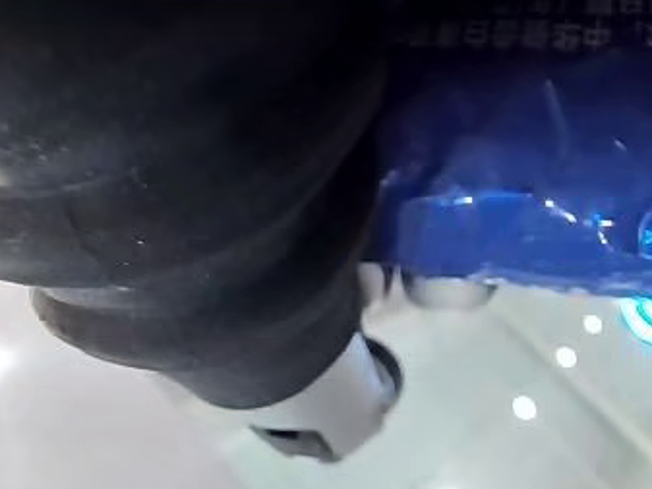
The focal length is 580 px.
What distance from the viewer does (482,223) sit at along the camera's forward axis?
87 mm

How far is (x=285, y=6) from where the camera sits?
64mm

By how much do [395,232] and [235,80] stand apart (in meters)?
0.039

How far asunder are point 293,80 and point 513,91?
35mm

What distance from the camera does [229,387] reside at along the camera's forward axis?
9.6cm

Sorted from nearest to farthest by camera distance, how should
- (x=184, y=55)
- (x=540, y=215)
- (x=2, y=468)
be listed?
(x=184, y=55) < (x=540, y=215) < (x=2, y=468)

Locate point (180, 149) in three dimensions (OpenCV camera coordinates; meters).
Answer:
(-0.015, -0.010, 0.065)

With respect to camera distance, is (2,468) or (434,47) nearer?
(434,47)

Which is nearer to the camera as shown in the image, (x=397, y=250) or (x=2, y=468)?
(x=397, y=250)

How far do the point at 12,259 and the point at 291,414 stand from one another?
5.3 centimetres

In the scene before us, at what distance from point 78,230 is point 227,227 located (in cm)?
1.6

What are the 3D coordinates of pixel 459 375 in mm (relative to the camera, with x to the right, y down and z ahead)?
(160, 158, 684)

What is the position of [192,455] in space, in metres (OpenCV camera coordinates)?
(-0.171, 0.274, 0.772)

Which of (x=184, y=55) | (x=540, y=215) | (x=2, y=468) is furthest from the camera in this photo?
(x=2, y=468)

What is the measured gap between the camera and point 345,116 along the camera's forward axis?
0.238ft

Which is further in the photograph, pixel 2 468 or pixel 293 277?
pixel 2 468

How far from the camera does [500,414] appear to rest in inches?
26.13

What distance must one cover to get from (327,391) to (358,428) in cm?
1.6

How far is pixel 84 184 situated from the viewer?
2.65 inches

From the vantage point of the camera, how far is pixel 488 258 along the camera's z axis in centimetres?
8.9

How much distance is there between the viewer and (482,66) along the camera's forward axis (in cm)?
8.6

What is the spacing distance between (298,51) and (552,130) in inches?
1.51

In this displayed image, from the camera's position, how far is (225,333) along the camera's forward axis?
0.278 ft
